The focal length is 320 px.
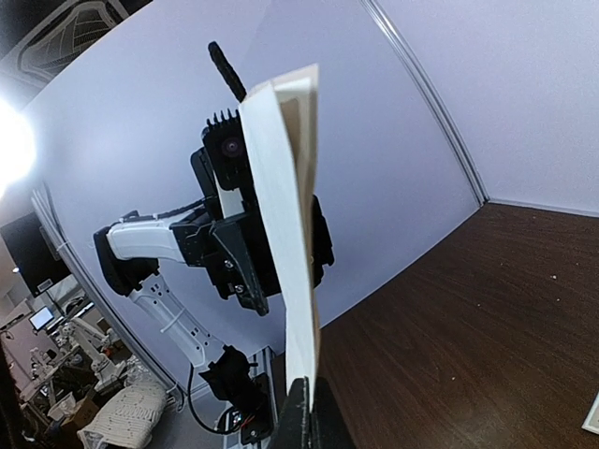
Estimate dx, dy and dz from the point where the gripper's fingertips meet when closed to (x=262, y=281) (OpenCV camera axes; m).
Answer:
(-0.034, -0.009, 0.154)

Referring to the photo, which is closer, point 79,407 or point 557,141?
point 557,141

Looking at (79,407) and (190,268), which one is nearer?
(190,268)

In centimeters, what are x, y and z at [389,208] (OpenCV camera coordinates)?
(21.5, -3.6, 78.0)

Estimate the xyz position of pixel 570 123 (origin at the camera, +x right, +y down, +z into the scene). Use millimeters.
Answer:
(481, -180, 413)

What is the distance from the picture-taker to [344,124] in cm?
73.8

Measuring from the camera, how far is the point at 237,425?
0.533 metres

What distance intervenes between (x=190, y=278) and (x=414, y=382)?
54.6cm

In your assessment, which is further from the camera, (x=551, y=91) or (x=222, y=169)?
(x=551, y=91)

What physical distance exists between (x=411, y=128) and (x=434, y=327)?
505 millimetres

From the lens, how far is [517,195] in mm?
671

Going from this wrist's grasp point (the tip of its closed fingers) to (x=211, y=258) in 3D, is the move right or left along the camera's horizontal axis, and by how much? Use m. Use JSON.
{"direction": "left", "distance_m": 0.079}

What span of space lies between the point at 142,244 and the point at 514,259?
24.96 inches

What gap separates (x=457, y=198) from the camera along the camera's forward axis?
0.813 m

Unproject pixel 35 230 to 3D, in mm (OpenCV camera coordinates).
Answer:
(-748, 22, 664)

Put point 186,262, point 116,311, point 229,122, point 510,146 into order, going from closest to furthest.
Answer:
point 229,122
point 186,262
point 510,146
point 116,311

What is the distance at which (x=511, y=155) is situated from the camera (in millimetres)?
621

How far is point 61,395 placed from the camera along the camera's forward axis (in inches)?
98.82

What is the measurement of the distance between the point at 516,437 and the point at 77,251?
933 millimetres

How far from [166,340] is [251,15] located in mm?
852

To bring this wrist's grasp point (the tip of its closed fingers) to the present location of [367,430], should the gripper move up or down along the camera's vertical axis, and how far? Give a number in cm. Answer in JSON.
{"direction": "down", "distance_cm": 24.6}

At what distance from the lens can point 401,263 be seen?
31.55 inches

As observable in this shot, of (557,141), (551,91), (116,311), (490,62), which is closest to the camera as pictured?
(551,91)

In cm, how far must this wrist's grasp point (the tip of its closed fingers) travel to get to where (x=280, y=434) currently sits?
3.2

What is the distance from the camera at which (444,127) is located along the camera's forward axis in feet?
2.539

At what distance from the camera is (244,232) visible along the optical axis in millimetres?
232

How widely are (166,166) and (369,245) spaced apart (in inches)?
20.68
